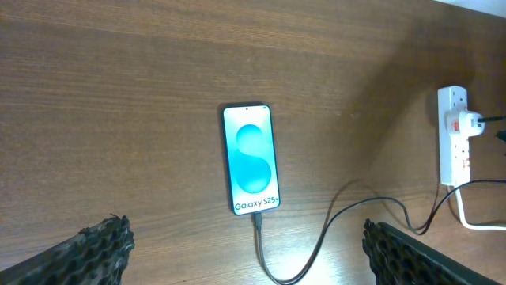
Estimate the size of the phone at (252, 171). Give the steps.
Physical size ≈ 15.7 cm
Opposite edges: (245, 106), (257, 211)
Size in the image = √((257 − 245)² + (211 − 106)²) = 106 px
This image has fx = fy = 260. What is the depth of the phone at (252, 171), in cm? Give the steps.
Distance = focal length × physical size / size in the image = 260 × 15.7 / 106 = 38.5 cm
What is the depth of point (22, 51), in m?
0.296
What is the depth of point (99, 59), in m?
0.324
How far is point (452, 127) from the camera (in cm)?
50.8
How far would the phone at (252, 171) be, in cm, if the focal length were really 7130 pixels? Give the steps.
Distance = focal length × physical size / size in the image = 7130 × 15.7 / 106 = 1056.0 cm
